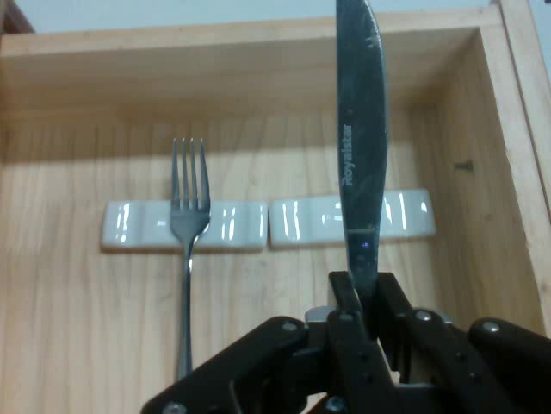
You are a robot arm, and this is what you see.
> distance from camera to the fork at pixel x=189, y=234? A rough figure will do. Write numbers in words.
Thirty-six centimetres
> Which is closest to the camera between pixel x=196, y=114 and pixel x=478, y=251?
Pixel x=478, y=251
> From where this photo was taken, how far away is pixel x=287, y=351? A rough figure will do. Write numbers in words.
Thirteen centimetres
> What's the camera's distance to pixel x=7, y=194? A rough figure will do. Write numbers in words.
Thirty-nine centimetres
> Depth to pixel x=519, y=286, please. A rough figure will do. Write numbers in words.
Twenty-nine centimetres
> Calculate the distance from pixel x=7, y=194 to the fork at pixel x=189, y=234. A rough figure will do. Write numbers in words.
Fourteen centimetres
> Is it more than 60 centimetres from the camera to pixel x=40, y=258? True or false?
False
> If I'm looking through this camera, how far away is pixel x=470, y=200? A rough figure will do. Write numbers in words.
Thirty-four centimetres
